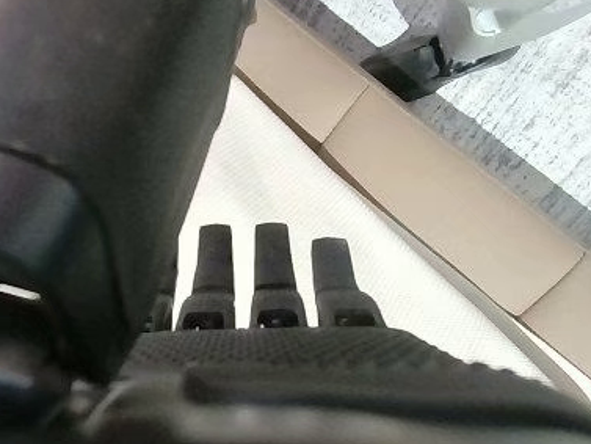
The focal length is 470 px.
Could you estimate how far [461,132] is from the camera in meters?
0.62

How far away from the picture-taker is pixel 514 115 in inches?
23.99

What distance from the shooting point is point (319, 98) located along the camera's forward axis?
16.61 inches

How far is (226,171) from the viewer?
41.2cm

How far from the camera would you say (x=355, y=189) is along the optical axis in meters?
0.42

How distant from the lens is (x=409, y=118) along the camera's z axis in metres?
0.42

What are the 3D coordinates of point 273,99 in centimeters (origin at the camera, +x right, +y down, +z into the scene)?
(-2.0, -10.8, 41.8)

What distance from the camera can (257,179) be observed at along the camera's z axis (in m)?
0.41

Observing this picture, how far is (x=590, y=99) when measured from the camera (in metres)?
0.59

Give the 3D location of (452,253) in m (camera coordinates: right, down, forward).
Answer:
(0.126, 0.025, 0.424)

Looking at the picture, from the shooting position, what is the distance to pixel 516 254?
42.5 cm

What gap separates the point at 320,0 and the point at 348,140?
29.3 cm

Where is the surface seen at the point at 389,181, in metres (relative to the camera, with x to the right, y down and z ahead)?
(0.077, -0.035, 0.420)
